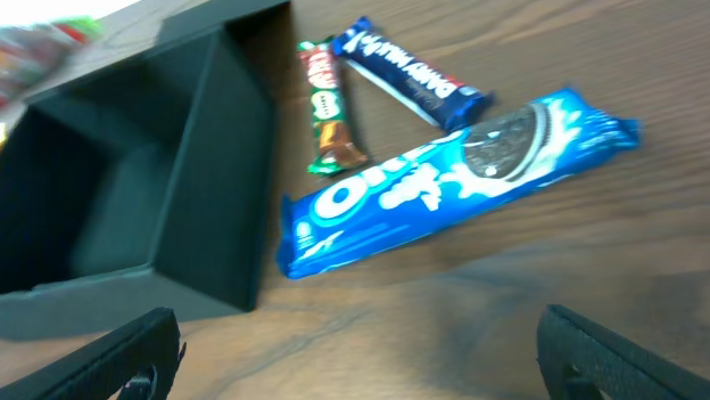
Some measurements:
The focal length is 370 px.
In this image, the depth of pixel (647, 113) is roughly 8 inches.
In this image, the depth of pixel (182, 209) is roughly 7 inches.
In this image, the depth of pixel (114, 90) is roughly 12 inches.
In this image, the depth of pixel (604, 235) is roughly 7 inches.
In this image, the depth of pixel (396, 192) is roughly 7 inches.
